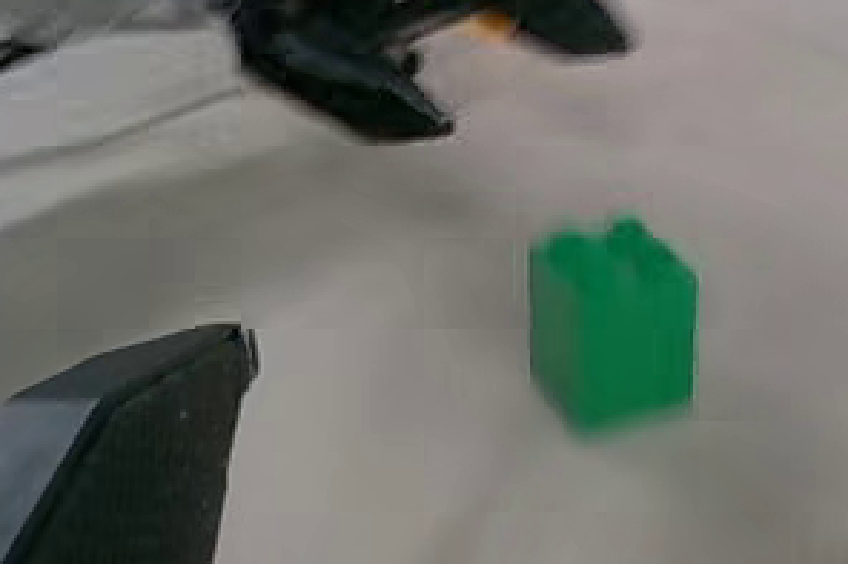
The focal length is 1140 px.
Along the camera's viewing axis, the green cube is 10 inches out.
